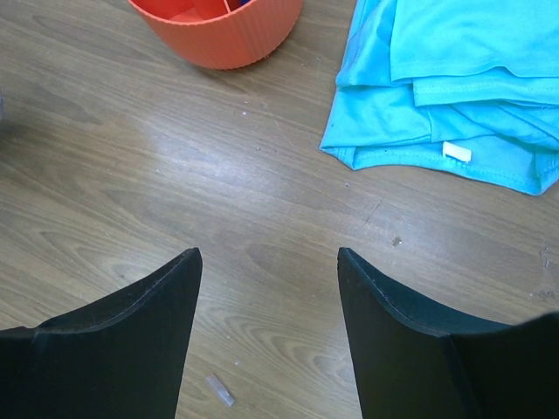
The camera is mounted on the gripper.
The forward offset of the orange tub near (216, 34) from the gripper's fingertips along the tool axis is 188 millimetres.
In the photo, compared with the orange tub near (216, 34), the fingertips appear lower.
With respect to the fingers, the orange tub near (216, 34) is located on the left.
